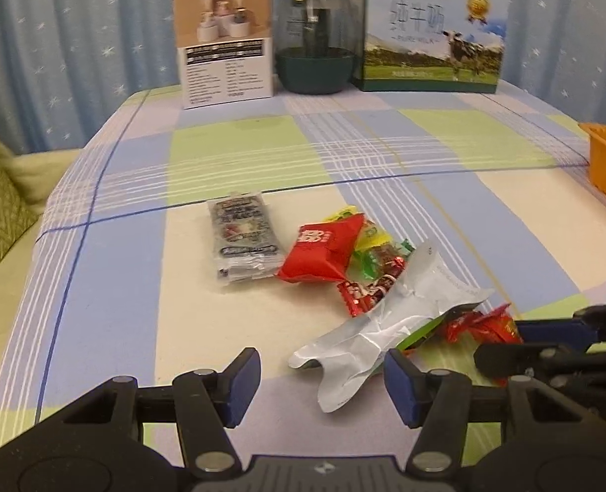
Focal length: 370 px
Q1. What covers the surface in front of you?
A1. It is covered by a checked tablecloth in blue, green, cream and lilac.

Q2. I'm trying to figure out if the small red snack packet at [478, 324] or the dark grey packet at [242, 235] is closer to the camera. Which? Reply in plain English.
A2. It's the small red snack packet.

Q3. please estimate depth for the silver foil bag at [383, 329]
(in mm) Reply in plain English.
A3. Maybe 179 millimeters.

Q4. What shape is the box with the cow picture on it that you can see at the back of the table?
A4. It is rectangular.

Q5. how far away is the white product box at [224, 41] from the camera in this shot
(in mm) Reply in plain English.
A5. The depth is 458 millimeters.

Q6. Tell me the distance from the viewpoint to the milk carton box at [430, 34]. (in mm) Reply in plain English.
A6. About 507 millimeters.

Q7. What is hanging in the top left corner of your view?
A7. A blue curtain with white stars

